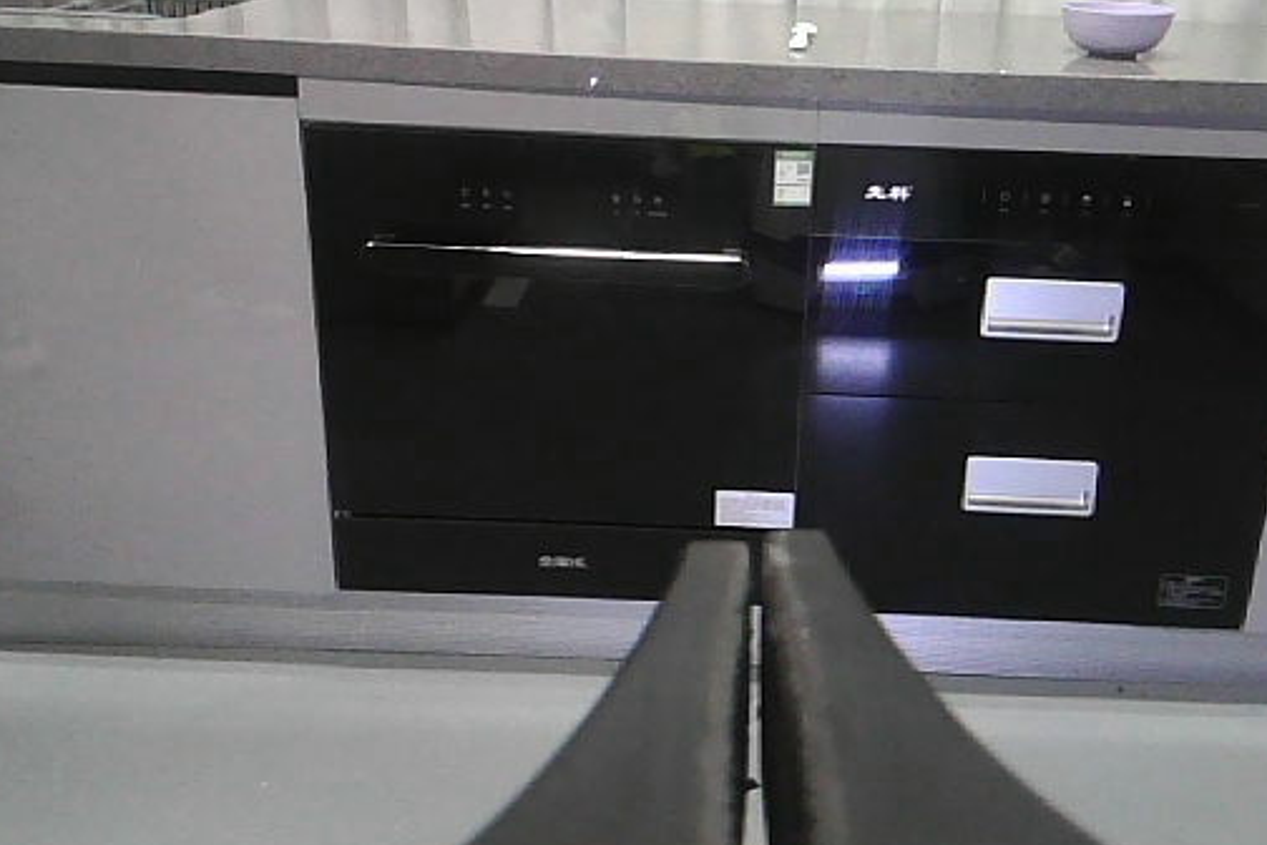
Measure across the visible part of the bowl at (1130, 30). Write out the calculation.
Real span ≈ 11.9 cm
Edges: (1064, 30), (1170, 30)
Span in pixels = 1170 - 1064 = 106 px
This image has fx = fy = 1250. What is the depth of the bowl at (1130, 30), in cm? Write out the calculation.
Distance from the camera = focal length · real span / span in pixels = 1250 · 11.9 / 106 = 140.3 cm
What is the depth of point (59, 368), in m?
1.526
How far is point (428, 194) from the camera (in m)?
1.446
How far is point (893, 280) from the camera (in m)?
1.475
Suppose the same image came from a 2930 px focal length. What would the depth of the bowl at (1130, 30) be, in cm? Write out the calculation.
Distance from the camera = focal length · real span / span in pixels = 2930 · 11.9 / 106 = 328.9 cm
